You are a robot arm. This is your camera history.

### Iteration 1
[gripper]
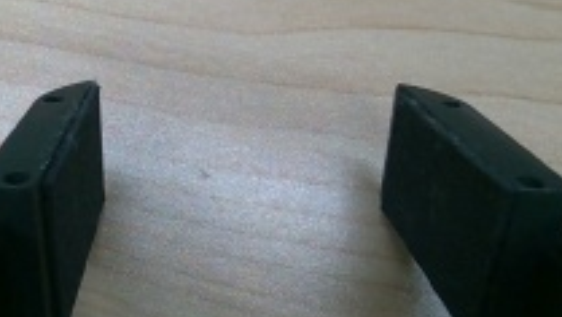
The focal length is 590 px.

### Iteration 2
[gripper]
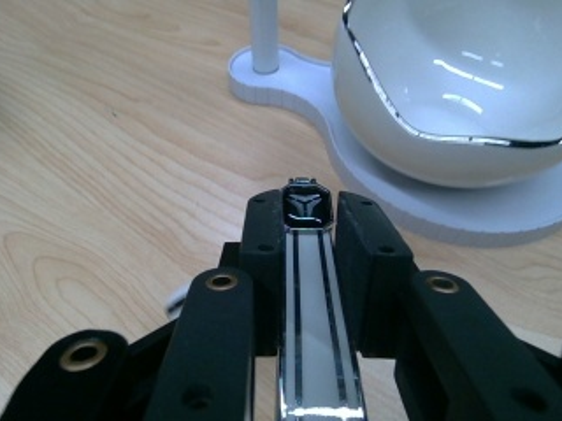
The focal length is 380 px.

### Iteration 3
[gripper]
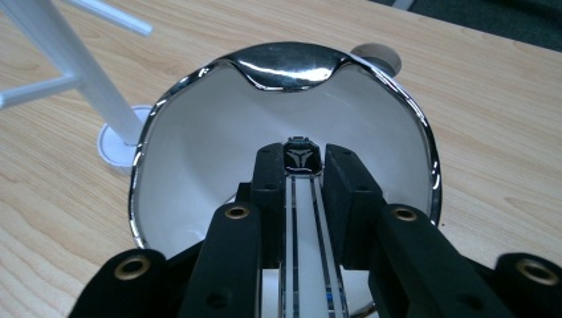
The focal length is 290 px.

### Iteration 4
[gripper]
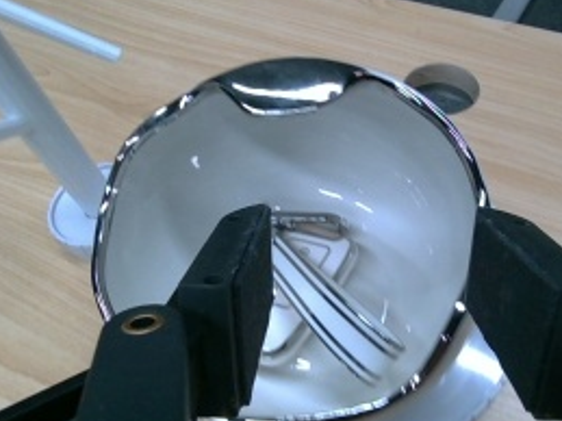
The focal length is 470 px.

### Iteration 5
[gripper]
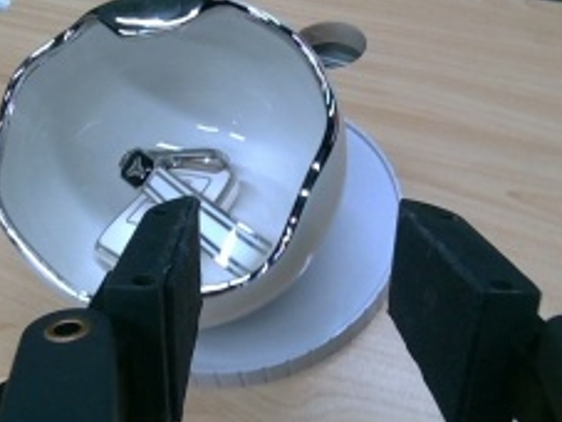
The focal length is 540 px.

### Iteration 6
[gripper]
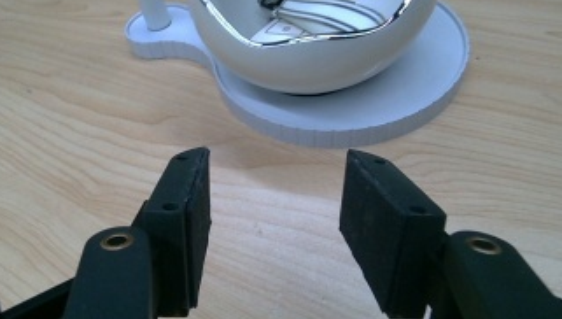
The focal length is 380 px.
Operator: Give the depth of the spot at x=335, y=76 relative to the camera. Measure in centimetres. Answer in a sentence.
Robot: That's 19.2 centimeters.
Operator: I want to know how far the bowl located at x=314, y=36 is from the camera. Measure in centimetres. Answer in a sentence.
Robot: Its depth is about 17.5 centimeters.
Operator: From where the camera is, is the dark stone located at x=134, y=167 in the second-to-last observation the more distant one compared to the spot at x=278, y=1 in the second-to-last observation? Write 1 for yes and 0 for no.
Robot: 0
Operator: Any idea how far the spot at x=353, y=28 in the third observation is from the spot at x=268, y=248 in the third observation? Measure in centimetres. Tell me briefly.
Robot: About 28.0 centimeters, straight-line.
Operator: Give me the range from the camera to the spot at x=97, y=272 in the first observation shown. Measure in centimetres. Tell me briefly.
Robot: Depth: 10.0 centimeters.
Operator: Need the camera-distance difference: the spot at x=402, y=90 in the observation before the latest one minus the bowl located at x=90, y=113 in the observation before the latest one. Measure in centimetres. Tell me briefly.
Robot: 8.9 centimeters.
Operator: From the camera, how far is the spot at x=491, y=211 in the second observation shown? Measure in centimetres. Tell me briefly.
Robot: Estimated at 20.8 centimeters.
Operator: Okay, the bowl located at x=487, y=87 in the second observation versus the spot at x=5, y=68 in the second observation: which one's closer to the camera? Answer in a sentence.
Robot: That would be the bowl located at x=487, y=87 in the second observation.
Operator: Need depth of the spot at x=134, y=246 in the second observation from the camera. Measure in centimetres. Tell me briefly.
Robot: 21.7 centimeters from the camera.
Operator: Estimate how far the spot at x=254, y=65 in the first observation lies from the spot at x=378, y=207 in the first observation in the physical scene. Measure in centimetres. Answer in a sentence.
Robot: It comes to 3.8 centimeters.
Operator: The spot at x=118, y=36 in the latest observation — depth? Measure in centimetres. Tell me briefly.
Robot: About 32.9 centimeters.
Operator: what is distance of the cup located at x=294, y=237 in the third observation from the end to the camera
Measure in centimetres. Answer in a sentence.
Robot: That's 20.4 centimeters.
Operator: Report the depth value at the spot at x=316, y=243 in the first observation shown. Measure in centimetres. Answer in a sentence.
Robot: The camera is 10.8 centimeters from the spot at x=316, y=243 in the first observation shown.
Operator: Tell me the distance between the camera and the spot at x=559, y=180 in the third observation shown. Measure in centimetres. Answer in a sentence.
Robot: Its depth is about 20.9 centimeters.
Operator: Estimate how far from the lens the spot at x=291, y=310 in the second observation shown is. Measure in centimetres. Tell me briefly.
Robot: Maybe 8.3 centimeters.
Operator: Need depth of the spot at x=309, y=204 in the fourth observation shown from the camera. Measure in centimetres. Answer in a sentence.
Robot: The spot at x=309, y=204 in the fourth observation shown sits about 21.7 centimeters away.
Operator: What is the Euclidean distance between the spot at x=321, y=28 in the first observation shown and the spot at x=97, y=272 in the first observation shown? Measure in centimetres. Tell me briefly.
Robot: 6.9 centimeters
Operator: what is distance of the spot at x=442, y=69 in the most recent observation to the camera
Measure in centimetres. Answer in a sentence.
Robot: It's roughly 24.0 centimeters from the lens.
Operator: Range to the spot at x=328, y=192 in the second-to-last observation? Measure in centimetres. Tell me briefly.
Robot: Close to 18.8 centimeters.
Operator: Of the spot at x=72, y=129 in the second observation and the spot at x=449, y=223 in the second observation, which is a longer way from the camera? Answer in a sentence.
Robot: The spot at x=72, y=129 in the second observation is further.
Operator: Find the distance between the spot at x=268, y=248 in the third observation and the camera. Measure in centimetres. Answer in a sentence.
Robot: That's 7.8 centimeters.
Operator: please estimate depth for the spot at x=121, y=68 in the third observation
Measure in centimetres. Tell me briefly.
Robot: 28.4 centimeters from the camera.
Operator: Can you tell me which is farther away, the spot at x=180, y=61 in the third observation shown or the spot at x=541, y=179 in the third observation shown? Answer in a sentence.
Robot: The spot at x=180, y=61 in the third observation shown, it's more distant.
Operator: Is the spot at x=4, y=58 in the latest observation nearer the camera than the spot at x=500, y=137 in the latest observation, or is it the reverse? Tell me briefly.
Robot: the spot at x=500, y=137 in the latest observation
